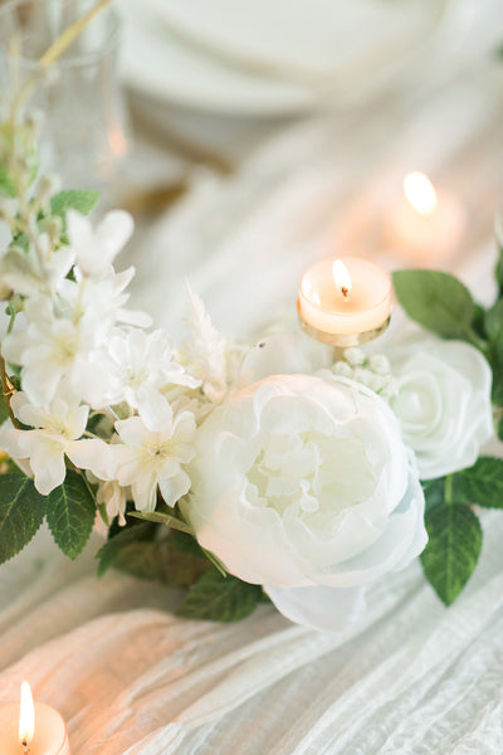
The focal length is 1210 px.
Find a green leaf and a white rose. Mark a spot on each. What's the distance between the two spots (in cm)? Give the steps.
Green leaf: at (150, 556), depth ~ 55.9 cm
White rose: at (307, 493), depth ~ 44.9 cm
Gap in the image plane ~ 7.8 cm
Depth gap = 55.9 - 44.9 = 11.0 cm
Total distance = sqrt(gap in the image plane**2 + depth gap**2) = sqrt(7.8**2 + 11.0**2) = 13.5 cm
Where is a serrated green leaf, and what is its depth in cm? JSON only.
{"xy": [450, 549], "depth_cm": 52.4}
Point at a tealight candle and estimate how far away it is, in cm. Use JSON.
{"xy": [345, 301], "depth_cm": 49.0}
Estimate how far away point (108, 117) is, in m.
0.813
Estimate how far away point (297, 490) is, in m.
0.448
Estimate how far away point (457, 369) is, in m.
0.527
